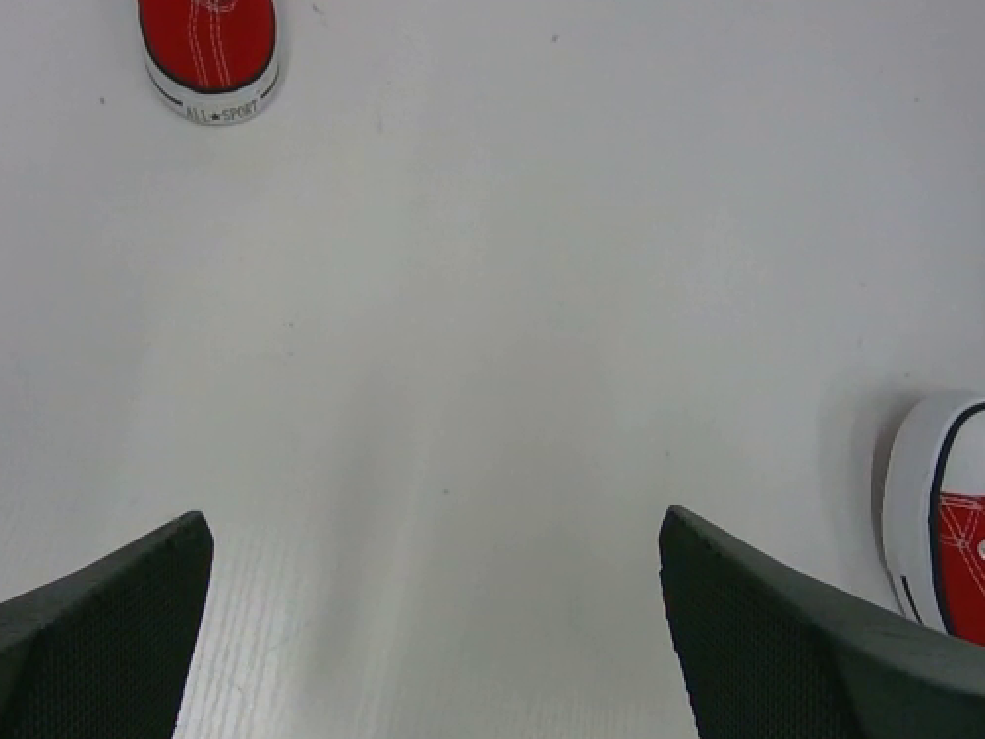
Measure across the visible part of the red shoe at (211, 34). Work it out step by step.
True size ≈ 6.1 cm
Opposite edges: (144, 44), (276, 26)
Size in pixels = √((276 − 144)² + (44 − 26)²) = 133 px
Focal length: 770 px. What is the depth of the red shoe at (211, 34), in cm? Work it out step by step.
Distance from the camera = focal length × true size / size in pixels = 770 × 6.1 / 133 = 35.3 cm
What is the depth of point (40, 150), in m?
0.36
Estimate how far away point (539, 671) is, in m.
0.33
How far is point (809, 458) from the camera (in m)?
0.37
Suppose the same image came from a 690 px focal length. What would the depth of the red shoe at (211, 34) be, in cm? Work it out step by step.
Distance from the camera = focal length × true size / size in pixels = 690 × 6.1 / 133 = 31.6 cm
